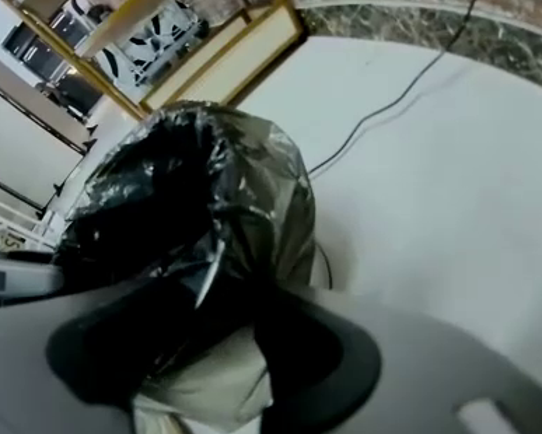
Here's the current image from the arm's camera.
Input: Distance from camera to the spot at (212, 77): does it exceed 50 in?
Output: no
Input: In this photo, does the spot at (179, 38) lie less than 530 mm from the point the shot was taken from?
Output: no
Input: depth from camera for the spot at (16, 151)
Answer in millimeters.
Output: 956 mm
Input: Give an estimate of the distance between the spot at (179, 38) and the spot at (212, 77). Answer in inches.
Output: 37.8 in
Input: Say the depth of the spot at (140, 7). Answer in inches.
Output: 13.1 in
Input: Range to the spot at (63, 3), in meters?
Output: 0.237 m
